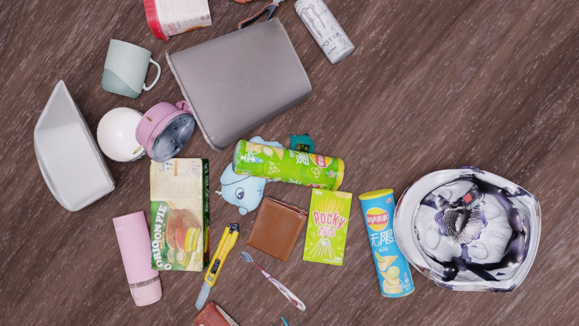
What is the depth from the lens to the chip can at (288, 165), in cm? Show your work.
Opposite edges: (232, 155), (343, 177)
Actual size parallel to the image plane ≈ 22.7 cm
Apparent size = √((343 - 232)² + (177 - 155)²) = 113 px
Focal length ≈ 420 px
Depth = focal length × actual size / apparent size = 420 × 22.7 / 113 = 84.4 cm
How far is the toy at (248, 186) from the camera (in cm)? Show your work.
Opposite edges: (275, 141), (240, 214)
Actual size parallel to the image plane ≈ 17.3 cm
Apparent size = √((275 - 240)² + (214 - 141)²) = 81 px
Depth = focal length × actual size / apparent size = 420 × 17.3 / 81 = 89.7 cm
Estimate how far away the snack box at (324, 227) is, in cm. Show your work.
Opposite edges: (332, 191), (322, 263)
Actual size parallel to the image plane ≈ 15.5 cm
Apparent size = √((332 - 322)² + (263 - 191)²) = 73 px
Depth = focal length × actual size / apparent size = 420 × 15.5 / 73 = 89.2 cm
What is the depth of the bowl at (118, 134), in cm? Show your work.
Opposite edges: (121, 107), (121, 162)
Actual size parallel to the image plane ≈ 12.0 cm
Apparent size = 162 - 107 = 55 px
Depth = focal length × actual size / apparent size = 420 × 12.0 / 55 = 91.6 cm
